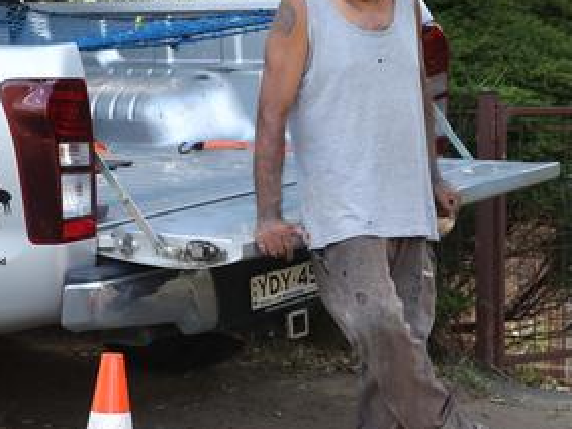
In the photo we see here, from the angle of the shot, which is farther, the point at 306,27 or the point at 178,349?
the point at 178,349

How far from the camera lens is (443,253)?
1388 centimetres

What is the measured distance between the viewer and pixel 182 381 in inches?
523

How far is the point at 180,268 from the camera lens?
9503 mm

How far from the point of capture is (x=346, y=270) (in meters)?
9.48

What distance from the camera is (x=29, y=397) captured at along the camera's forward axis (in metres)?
12.9

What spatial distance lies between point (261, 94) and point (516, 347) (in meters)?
4.84

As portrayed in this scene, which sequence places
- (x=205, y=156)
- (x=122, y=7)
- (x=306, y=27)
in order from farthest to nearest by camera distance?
1. (x=122, y=7)
2. (x=205, y=156)
3. (x=306, y=27)

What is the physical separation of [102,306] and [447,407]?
44.8 inches

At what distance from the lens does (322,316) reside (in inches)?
554

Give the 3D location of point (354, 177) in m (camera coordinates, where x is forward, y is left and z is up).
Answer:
(9.40, -0.20, 0.11)

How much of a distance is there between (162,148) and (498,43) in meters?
2.91

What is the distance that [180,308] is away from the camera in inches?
383

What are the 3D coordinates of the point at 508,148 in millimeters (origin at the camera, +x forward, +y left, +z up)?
(13801, -948, 280)

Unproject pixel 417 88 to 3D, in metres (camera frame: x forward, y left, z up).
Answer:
(9.63, -0.39, 0.38)

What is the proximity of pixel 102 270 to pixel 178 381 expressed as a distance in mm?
3729

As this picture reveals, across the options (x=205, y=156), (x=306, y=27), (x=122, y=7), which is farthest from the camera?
(x=122, y=7)

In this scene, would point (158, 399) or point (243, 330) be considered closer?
point (243, 330)

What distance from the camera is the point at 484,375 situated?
529 inches

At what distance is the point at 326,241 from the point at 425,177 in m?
0.38

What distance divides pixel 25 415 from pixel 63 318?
3.03 m

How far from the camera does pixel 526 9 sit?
49.5ft
